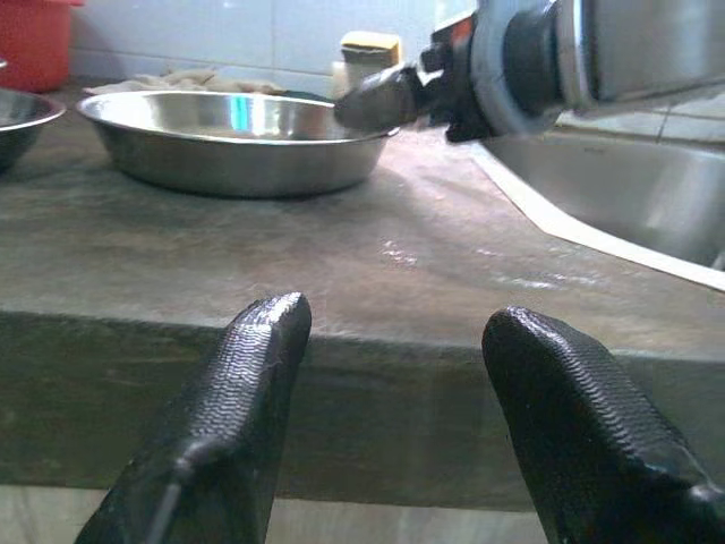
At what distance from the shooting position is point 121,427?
0.486 feet

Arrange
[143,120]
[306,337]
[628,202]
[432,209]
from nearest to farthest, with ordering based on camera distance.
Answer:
[306,337], [432,209], [143,120], [628,202]

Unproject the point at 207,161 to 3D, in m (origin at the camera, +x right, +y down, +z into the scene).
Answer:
(-0.074, -0.050, 0.210)

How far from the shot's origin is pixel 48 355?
0.14 metres

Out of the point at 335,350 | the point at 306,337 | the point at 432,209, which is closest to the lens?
the point at 306,337

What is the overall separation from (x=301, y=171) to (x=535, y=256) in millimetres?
118

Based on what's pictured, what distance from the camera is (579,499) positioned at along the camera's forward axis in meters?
0.07

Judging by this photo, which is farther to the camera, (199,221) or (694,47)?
(199,221)

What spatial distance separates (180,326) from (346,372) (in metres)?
0.05

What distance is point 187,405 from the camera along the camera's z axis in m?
0.06

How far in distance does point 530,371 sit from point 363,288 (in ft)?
0.28

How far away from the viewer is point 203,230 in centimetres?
19.4

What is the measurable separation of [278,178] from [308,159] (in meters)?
0.02

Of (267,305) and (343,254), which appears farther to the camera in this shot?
(343,254)

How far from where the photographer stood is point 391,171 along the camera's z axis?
0.32m

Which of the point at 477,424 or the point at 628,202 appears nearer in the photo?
the point at 477,424

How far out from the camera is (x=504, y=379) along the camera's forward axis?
0.312 feet

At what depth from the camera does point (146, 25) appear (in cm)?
59.0

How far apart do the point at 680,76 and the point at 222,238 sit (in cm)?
17.8

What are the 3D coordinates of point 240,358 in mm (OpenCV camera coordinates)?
(-20, 14, 71)

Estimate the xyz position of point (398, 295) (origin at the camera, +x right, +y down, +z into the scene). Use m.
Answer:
(0.010, 0.008, 0.161)

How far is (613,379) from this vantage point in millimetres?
69
